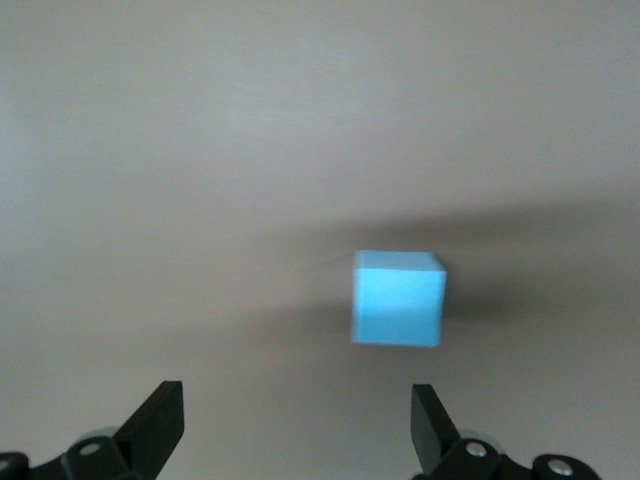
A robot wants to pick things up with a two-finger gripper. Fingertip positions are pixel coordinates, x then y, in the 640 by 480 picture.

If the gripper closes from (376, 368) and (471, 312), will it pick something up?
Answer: No

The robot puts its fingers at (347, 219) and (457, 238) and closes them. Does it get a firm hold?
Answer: No

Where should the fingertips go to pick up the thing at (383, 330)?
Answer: [[342, 290], [447, 294]]

